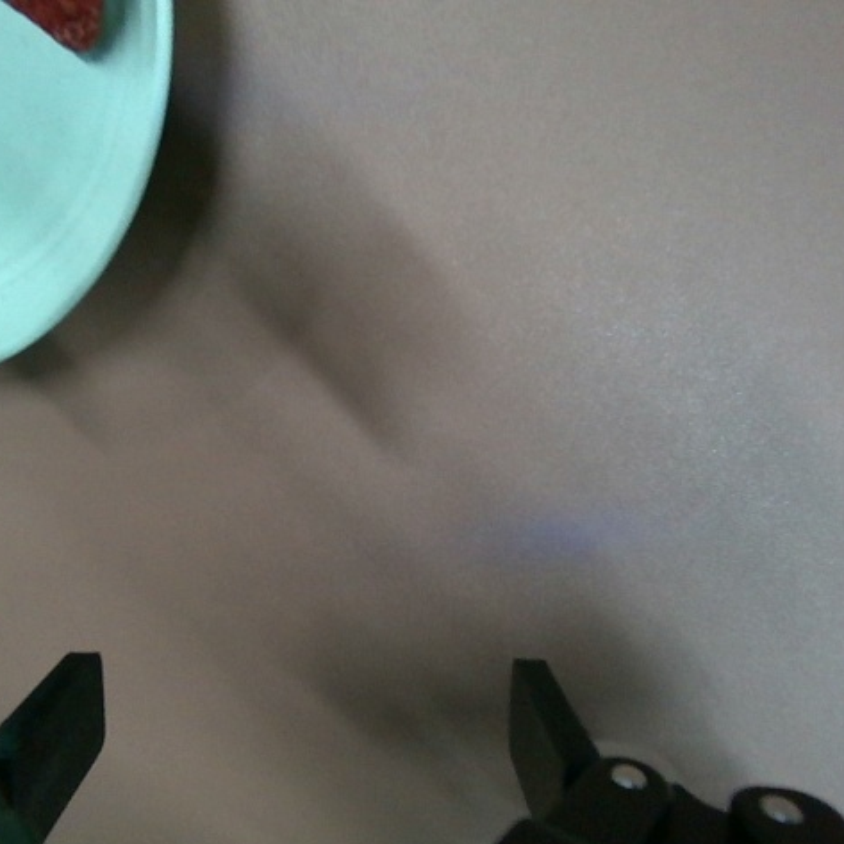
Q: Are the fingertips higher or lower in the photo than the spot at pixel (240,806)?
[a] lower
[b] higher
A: b
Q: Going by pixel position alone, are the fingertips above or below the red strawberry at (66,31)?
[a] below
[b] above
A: a
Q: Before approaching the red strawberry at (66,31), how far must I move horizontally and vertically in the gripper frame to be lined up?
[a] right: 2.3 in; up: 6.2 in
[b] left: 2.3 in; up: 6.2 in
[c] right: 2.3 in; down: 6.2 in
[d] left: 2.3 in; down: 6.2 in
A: b
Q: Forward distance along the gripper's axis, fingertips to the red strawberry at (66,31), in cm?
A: 1.3 cm.
